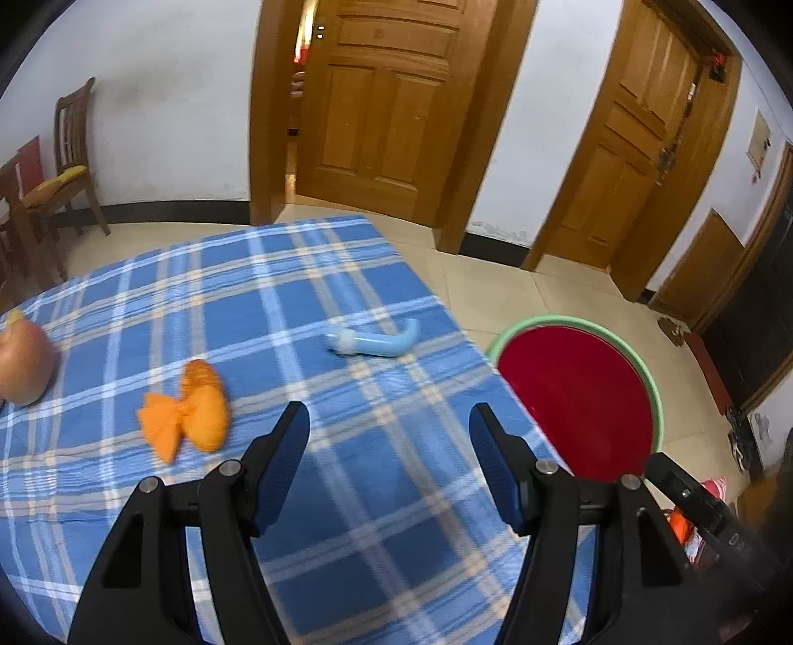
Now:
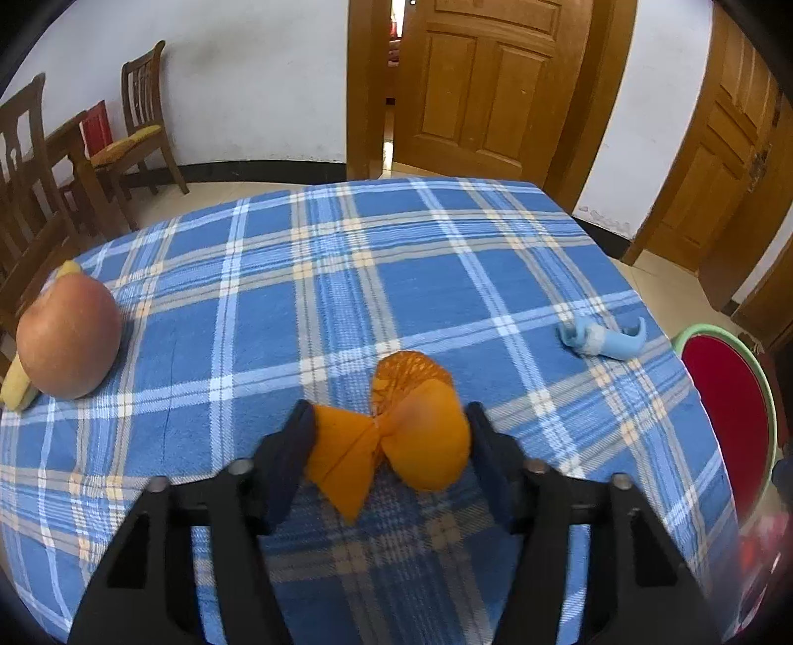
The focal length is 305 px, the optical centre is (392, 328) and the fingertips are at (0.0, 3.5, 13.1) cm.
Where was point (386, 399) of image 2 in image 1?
[187, 391]
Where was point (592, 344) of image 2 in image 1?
[341, 345]
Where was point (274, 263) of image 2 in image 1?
[144, 308]
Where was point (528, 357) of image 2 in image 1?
[292, 360]
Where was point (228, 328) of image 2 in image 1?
[114, 353]
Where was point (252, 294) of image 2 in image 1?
[129, 330]
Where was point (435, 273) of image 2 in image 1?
[240, 305]
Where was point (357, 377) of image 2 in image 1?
[179, 378]
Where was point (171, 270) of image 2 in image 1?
[83, 315]
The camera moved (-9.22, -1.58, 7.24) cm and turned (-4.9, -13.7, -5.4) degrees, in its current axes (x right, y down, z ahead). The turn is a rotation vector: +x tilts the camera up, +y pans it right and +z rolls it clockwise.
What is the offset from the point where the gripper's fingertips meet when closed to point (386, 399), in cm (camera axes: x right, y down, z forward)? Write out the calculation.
In image 1: (187, 391)
Lens distortion: too large to triangulate
Estimated depth ≈ 11.7 cm
Right of the camera = (x - centre x) * depth / focal length = (386 - 392) * 11.7 / 305 = -0.2 cm
Down from the camera = (y - centre y) * depth / focal length = (399 - 328) * 11.7 / 305 = 2.7 cm
Offset = (right, down, depth) - fingertips = (-0.2, 2.7, 11.7) - (0.0, 3.5, 13.1) = (-0.2, -0.8, -1.4) cm
Between the fingers? maybe
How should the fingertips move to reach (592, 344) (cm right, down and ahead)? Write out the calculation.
In image 1: (341, 345)
Lens distortion: too large to triangulate
Estimated depth ≈ 14.1 cm
Right of the camera ≈ 10.9 cm
Down from the camera ≈ 0.9 cm
Offset = (right, down, depth) - fingertips = (10.9, 0.9, 14.1) - (0.0, 3.5, 13.1) = (10.9, -2.6, 1.0) cm
Between the fingers? no
